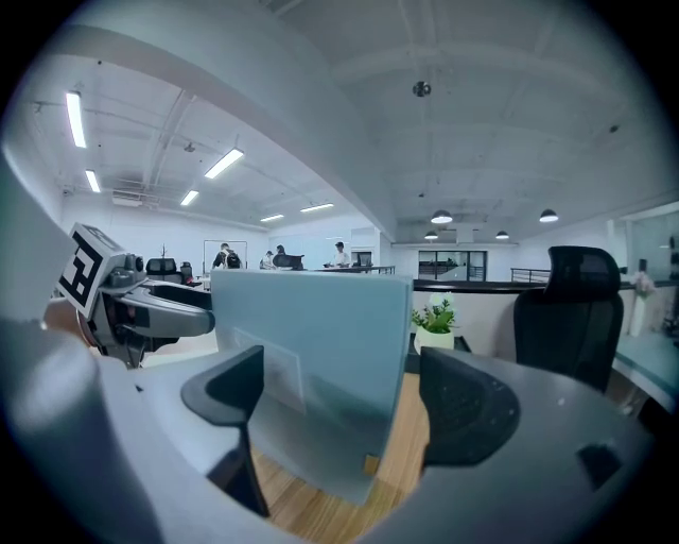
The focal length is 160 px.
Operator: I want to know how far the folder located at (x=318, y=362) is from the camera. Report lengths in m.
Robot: 0.088 meters, roughly.
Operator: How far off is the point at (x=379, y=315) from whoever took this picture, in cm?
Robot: 7.1 centimeters.
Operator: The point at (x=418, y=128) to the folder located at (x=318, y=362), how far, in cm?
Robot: Estimated: 338.4 centimeters.
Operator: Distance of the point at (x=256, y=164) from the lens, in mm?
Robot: That's 2917 millimeters.
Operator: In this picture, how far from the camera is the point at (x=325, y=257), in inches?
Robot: 211.9 inches from the camera.
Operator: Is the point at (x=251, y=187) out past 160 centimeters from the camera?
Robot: yes
